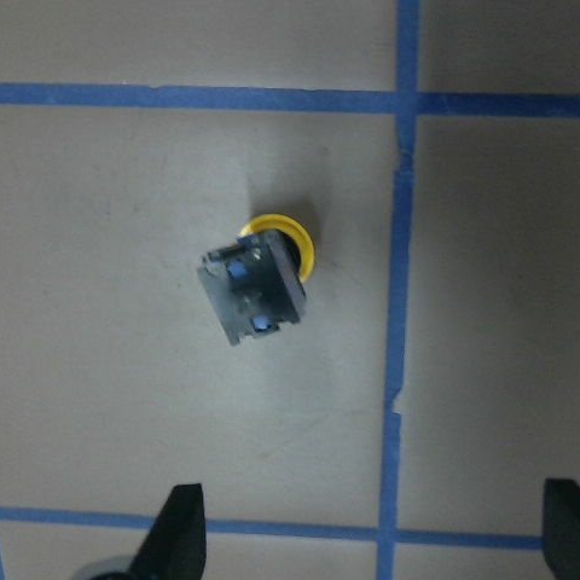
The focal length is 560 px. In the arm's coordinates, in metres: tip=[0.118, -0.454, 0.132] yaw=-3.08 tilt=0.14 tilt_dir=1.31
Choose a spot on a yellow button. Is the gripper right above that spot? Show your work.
Yellow button: pixel (262, 283)
Going straight down, the gripper lands at: (362, 336)
Error right in the image ≈ -0.039 m
Error up in the image ≈ 0.047 m
Image right, in the arm's axes = (cos(yaw), sin(yaw)) = (cos(-3.08), sin(-3.08)) = (-0.998, -0.062)
Image up, in the arm's axes = (-sin(yaw), cos(yaw)) = (0.062, -0.998)
Move = error right × image right + error up × image up = -0.039 × (-0.998, -0.062) + 0.047 × (0.062, -0.998) = (0.042, -0.044) m
Goal = tip + move = (0.118, -0.454) + (0.042, -0.044) = (0.160, -0.498) m
Length of the move = √(0.042² + (-0.044)²) = 0.061 m
Lined up (within 0.02 m)? 0.061 ≥ 0.02, so no
